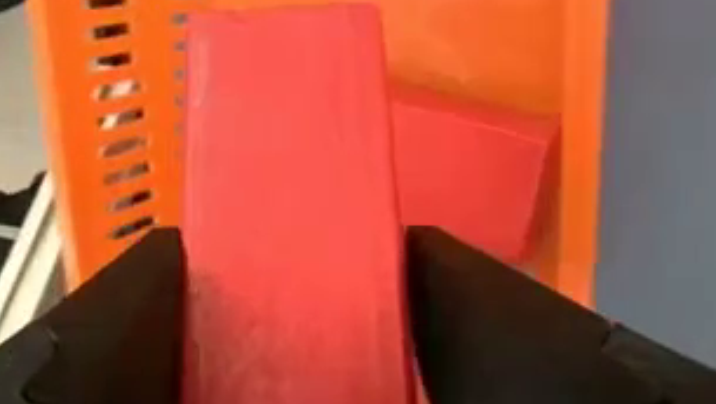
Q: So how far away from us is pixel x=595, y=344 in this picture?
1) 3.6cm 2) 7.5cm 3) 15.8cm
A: 2
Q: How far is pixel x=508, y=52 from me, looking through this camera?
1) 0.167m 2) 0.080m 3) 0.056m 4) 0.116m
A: 1
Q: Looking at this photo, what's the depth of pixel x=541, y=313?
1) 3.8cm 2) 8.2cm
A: 2
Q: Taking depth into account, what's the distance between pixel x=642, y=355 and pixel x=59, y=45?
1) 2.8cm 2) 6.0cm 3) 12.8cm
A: 3
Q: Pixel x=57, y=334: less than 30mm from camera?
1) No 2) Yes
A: 1
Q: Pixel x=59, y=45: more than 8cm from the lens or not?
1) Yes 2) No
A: 1
